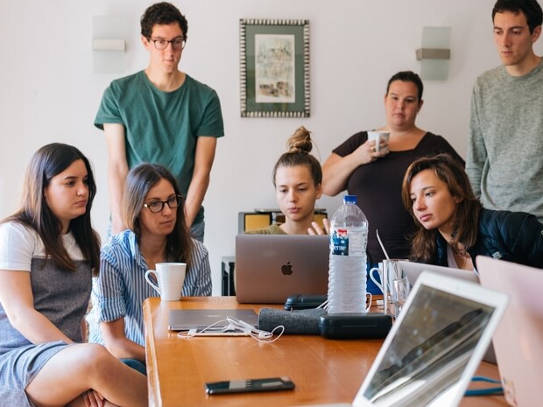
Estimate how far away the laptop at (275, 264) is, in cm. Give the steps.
Edge pixels: (234, 267), (328, 267)
Actual span ≈ 25.9 cm
Span in pixels = 328 − 234 = 94 px
Focal length ≈ 900 px
Depth = focal length × actual span ÷ span in pixels = 900 × 25.9 ÷ 94 = 248.0 cm
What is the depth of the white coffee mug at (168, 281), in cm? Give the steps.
Edge pixels: (145, 280), (184, 280)
Actual span ≈ 11.0 cm
Span in pixels = 184 − 145 = 39 px
Depth = focal length × actual span ÷ span in pixels = 900 × 11.0 ÷ 39 = 253.8 cm
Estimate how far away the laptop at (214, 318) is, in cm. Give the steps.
Edge pixels: (168, 321), (258, 317)
Actual span ≈ 21.8 cm
Span in pixels = √((258 − 168)² + (321 − 317)²) = 90 px
Depth = focal length × actual span ÷ span in pixels = 900 × 21.8 ÷ 90 = 218.0 cm
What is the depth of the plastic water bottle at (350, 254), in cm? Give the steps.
Edge pixels: (350, 195), (346, 313)
Actual span ≈ 29.1 cm
Span in pixels = √((350 − 346)² + (313 − 195)²) = 118 px
Depth = focal length × actual span ÷ span in pixels = 900 × 29.1 ÷ 118 = 221.9 cm
